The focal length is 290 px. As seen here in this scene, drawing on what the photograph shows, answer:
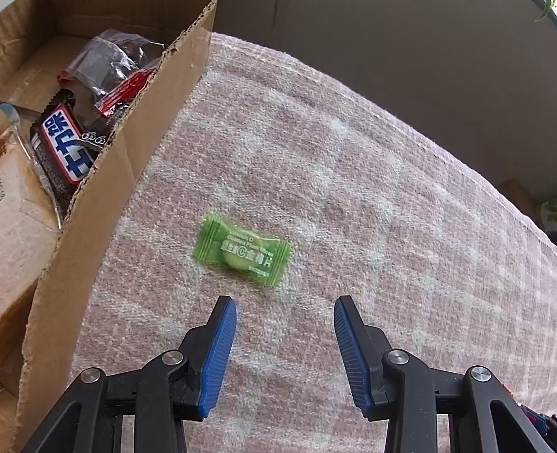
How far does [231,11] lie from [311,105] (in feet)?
1.76

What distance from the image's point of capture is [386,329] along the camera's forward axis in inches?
6.23

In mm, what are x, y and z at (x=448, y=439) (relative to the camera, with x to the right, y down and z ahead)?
(133, 168, 147)

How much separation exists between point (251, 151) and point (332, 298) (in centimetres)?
9.7

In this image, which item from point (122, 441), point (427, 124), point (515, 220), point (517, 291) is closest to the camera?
point (122, 441)

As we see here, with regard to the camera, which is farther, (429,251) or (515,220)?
(515,220)

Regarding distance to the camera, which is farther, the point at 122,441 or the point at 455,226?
the point at 455,226

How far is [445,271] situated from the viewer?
183mm

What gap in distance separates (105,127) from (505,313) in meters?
0.33

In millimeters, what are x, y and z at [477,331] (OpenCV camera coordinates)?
(163, 85, 180)

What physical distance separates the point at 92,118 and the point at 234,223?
0.10m

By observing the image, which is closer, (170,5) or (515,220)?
(170,5)

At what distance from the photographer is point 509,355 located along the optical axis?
7.29 inches

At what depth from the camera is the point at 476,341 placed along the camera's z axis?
0.18 metres

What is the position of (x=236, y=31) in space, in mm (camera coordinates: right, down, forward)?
(-103, -465, 561)

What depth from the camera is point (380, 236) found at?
174 mm

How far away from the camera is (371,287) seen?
163 millimetres

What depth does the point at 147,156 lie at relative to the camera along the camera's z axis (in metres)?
0.14

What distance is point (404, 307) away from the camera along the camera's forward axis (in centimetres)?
16.6

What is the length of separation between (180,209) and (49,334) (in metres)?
0.09

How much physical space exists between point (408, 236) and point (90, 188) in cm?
18.3

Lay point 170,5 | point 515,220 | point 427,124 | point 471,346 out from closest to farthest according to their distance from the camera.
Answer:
1. point 170,5
2. point 471,346
3. point 515,220
4. point 427,124

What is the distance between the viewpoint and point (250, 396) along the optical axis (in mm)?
128
